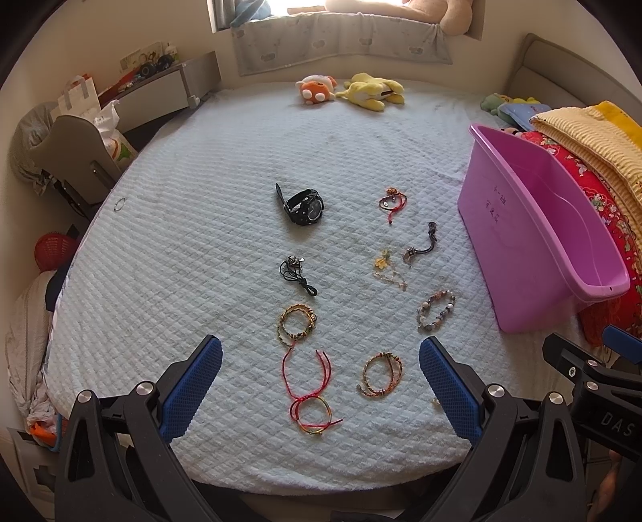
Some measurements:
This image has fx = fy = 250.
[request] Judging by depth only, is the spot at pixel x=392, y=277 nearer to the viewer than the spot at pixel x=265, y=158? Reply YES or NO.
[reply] YES
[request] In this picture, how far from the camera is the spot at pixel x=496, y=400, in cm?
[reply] 6.1 centimeters
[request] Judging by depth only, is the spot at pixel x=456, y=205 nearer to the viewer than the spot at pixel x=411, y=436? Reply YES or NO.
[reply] NO
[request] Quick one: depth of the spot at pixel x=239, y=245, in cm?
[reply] 42.3 centimeters
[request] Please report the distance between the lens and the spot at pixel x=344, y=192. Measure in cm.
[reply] 48.4 centimeters
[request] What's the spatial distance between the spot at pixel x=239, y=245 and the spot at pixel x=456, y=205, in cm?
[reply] 45.5 centimeters
